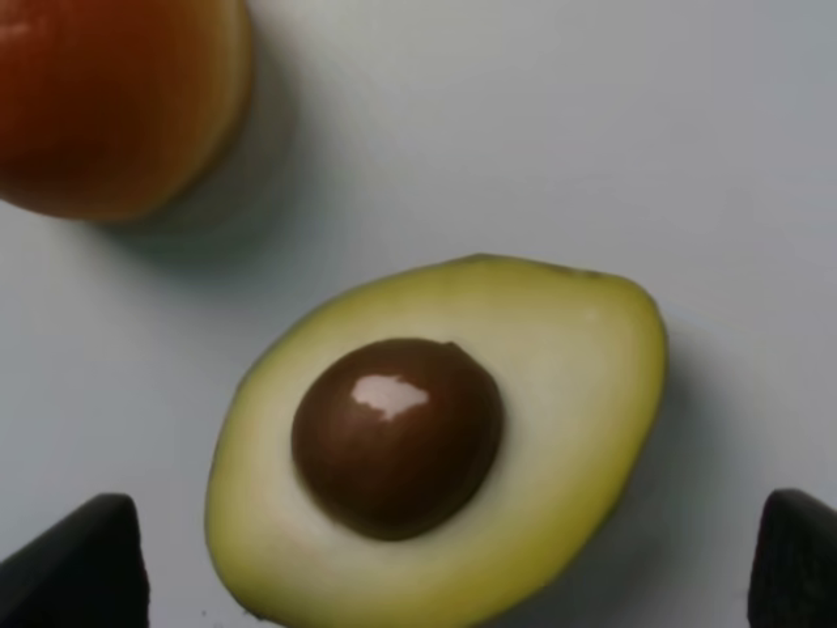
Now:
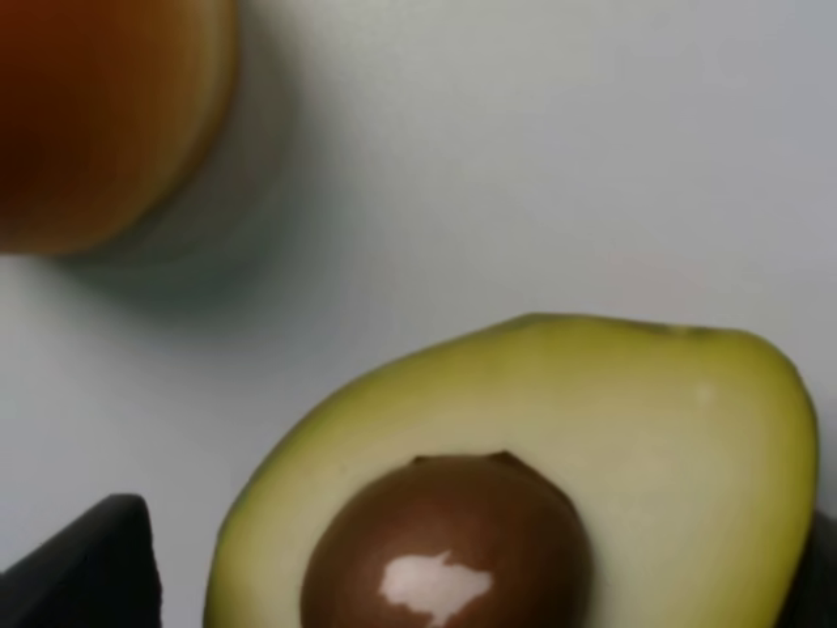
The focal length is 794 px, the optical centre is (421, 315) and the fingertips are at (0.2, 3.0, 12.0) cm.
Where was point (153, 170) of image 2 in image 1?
[186, 159]
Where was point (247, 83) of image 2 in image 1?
[259, 99]
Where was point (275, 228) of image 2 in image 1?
[279, 210]
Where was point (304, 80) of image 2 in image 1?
[303, 97]
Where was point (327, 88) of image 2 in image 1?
[321, 103]
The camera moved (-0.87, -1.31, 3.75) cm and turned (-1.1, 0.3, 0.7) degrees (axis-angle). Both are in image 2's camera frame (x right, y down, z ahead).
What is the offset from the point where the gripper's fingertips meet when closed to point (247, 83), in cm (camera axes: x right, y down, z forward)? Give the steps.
Match in image 1: (259, 99)
Lens distortion: small, but the point shifts too little to triangulate reliably
Depth by eye ≈ 14.6 cm
Right of the camera = (x - centre x) * depth / focal length = (247 - 421) * 14.6 / 794 = -3.2 cm
Down from the camera = (y - centre y) * depth / focal length = (83 - 315) * 14.6 / 794 = -4.3 cm
From the fingertips = (right, down, depth) - fingertips = (-3.2, -4.3, 14.6) - (0.2, 3.0, 12.0) = (-3.4, -7.3, 2.6) cm
Would the fingertips close on that exact spot? no
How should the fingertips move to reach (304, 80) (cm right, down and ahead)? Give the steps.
Match in image 1: (303, 97)
Lens distortion: small, but the point shifts too little to triangulate reliably
Depth by eye ≈ 14.5 cm
Right of the camera = (x - centre x) * depth / focal length = (304 - 421) * 14.5 / 794 = -2.1 cm
Down from the camera = (y - centre y) * depth / focal length = (80 - 315) * 14.5 / 794 = -4.3 cm
From the fingertips = (right, down, depth) - fingertips = (-2.1, -4.3, 14.5) - (0.2, 3.0, 12.0) = (-2.3, -7.3, 2.5) cm
Would the fingertips close on that exact spot? no
